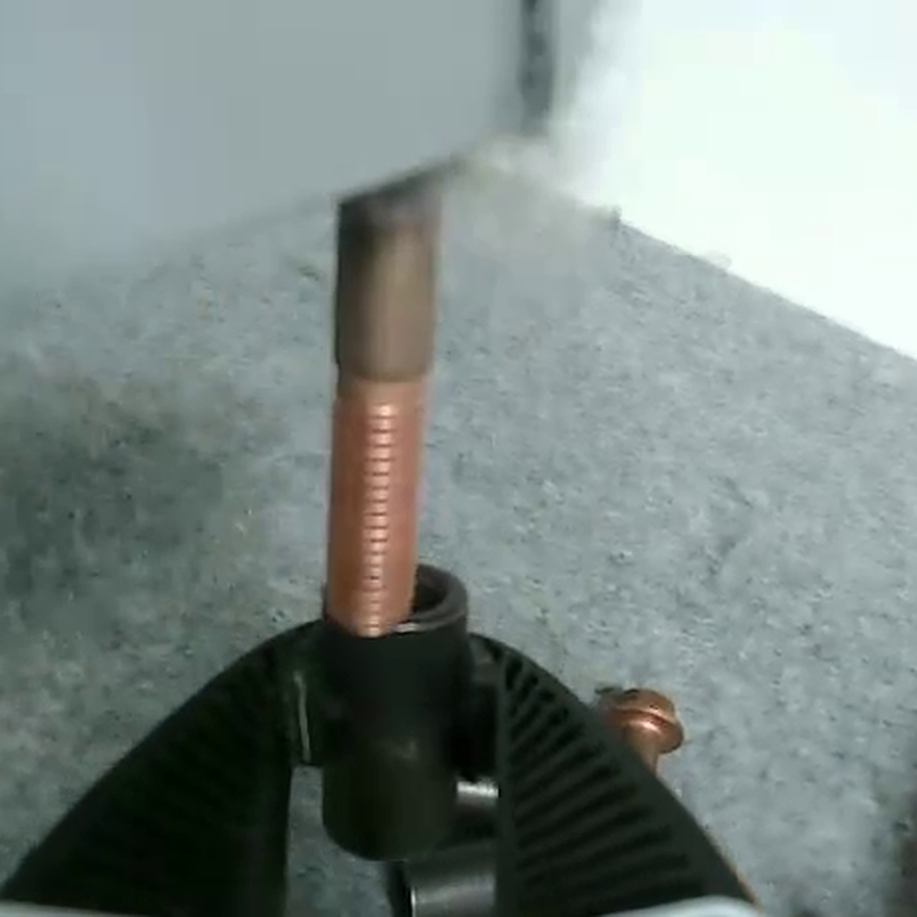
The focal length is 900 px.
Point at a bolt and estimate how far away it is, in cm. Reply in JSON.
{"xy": [642, 716], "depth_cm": 22.4}
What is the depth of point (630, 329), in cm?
39.2
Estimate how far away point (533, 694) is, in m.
0.112
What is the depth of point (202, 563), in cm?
25.1
